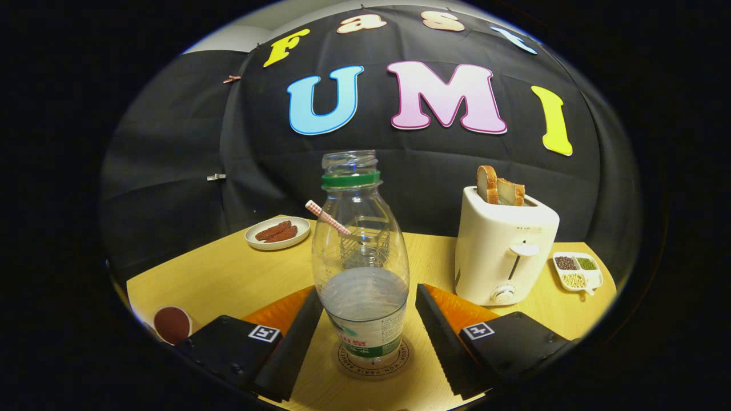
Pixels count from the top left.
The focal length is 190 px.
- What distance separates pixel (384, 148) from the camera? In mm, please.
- Roughly 525 mm.
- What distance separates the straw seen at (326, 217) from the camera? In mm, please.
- Roughly 96 mm.
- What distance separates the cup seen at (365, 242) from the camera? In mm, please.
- Roughly 93 mm.
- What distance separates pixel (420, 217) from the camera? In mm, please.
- Roughly 551 mm.
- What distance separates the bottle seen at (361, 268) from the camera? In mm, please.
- Roughly 93 mm.
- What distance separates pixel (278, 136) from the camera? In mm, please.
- Roughly 652 mm.
